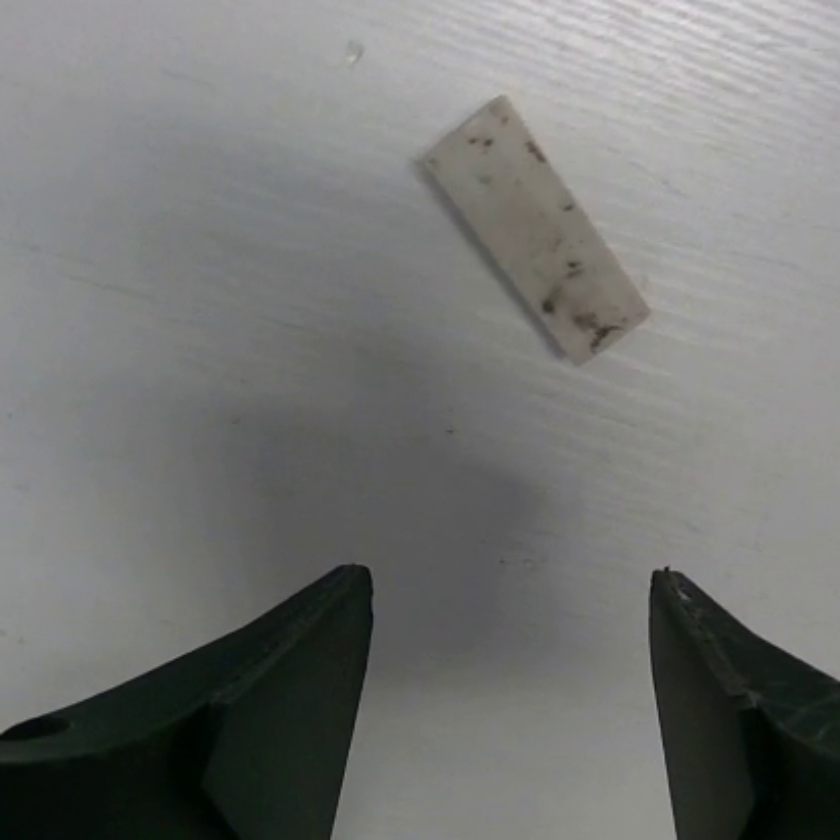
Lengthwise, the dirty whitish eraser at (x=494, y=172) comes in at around 5.3 centimetres.
